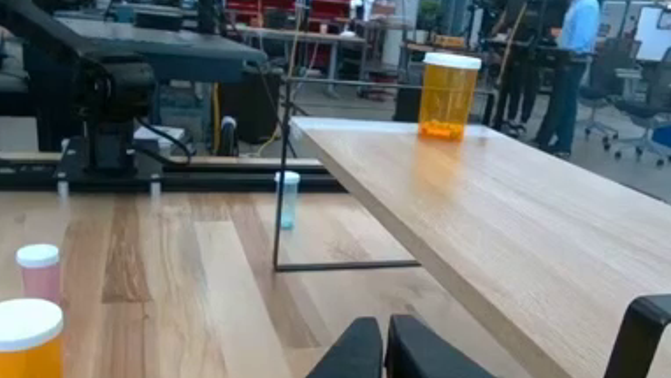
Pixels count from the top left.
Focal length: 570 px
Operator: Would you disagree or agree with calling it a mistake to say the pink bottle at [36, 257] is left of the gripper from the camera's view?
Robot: disagree
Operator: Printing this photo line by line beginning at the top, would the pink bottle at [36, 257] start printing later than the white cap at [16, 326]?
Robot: no
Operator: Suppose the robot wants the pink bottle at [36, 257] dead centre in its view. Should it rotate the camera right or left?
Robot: left
